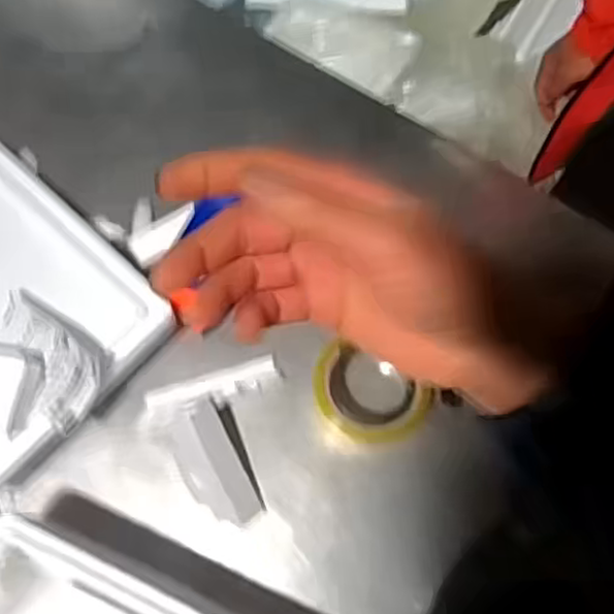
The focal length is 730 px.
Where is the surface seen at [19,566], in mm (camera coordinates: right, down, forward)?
(-206, 184, 524)

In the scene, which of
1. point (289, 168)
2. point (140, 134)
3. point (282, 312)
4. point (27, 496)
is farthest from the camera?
point (140, 134)

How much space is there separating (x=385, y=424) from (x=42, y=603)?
1.029ft

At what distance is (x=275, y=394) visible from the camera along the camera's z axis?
683 mm

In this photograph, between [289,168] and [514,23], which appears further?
[514,23]

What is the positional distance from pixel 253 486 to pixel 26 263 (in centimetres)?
29.9

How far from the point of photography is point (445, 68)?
0.962 metres

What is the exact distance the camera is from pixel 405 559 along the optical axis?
65.2 centimetres

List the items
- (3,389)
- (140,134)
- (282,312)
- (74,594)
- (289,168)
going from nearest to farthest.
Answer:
(289,168) < (282,312) < (74,594) < (3,389) < (140,134)

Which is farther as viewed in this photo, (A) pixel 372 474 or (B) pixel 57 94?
(B) pixel 57 94

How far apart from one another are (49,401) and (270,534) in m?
0.227

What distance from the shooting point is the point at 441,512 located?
0.654 m

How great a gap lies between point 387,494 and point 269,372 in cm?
15.0

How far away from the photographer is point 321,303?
33.1 centimetres

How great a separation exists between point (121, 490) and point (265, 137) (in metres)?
0.390

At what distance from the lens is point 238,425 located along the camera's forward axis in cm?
68.0

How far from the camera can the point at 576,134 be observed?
2.499 ft

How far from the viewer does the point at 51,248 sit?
0.694 m

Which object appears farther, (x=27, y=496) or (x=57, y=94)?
(x=57, y=94)

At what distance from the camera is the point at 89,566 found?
1.733 ft

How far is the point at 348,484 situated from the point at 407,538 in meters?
0.066

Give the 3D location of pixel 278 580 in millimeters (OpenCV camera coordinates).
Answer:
(-26, 237, 656)

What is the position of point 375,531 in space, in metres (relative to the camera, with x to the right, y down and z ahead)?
(0.058, 0.195, 0.660)
